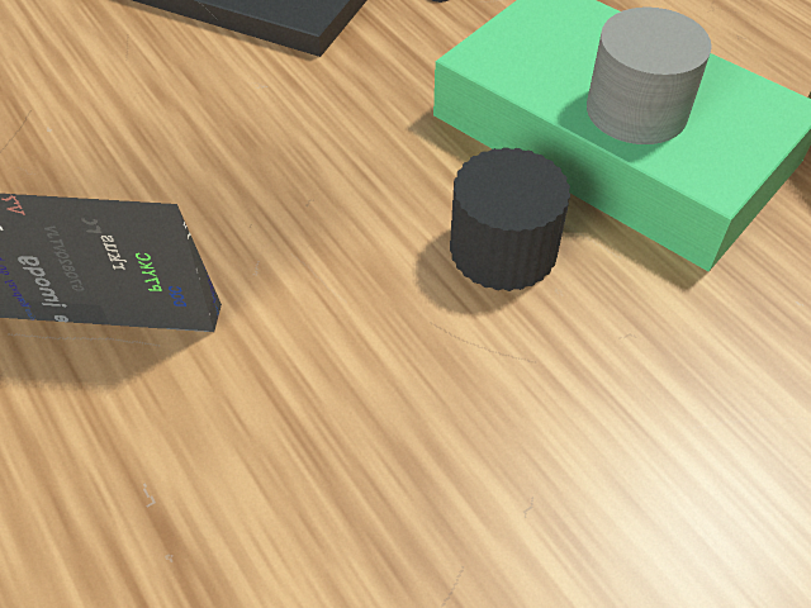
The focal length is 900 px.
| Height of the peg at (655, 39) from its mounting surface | 25 mm |
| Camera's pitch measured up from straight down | 37 deg |
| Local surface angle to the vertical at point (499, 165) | 90 deg |
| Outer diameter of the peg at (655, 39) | 30 mm |
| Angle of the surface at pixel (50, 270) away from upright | 0 deg |
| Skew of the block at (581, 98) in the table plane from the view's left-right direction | 41 deg |
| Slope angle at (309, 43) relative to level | 90 deg |
